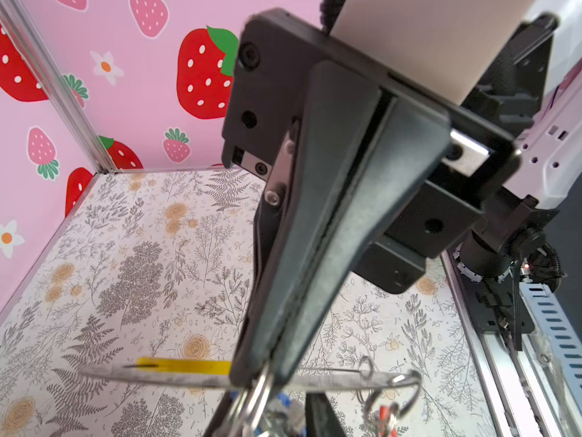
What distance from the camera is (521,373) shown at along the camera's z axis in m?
0.383

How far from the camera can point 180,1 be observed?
0.518m

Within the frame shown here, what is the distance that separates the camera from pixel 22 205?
0.549 metres

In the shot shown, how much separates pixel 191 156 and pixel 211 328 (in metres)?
0.444

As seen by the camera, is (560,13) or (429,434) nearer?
(560,13)

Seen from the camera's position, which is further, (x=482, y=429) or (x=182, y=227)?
(x=182, y=227)

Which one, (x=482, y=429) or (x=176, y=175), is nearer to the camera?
(x=482, y=429)

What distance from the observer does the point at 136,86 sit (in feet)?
2.051

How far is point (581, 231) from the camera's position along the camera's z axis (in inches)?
20.06

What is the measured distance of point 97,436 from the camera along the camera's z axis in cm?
35.7

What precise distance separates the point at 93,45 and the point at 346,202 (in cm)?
70.3

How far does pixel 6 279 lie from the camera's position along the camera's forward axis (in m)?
0.514

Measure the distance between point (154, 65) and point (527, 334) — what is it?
0.741 m

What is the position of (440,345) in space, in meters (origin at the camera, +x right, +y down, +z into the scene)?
(0.198, 0.157, 0.409)

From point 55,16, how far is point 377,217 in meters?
0.731

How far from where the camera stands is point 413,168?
0.272ft

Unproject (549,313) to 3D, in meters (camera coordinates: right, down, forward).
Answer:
(0.348, 0.120, 0.423)

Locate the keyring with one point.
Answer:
[160,377]
